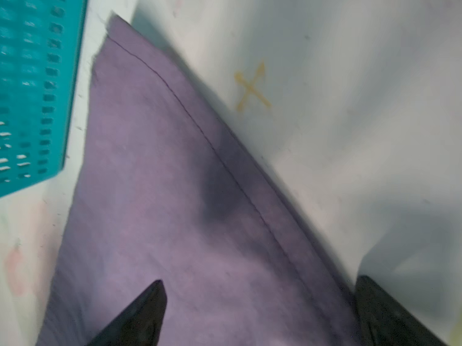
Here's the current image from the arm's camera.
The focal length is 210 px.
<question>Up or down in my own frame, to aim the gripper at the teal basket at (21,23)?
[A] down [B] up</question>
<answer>[B] up</answer>
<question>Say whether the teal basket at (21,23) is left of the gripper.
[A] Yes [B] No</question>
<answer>[A] Yes</answer>
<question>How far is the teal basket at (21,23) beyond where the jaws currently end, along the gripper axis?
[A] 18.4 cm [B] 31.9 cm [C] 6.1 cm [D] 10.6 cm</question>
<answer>[D] 10.6 cm</answer>
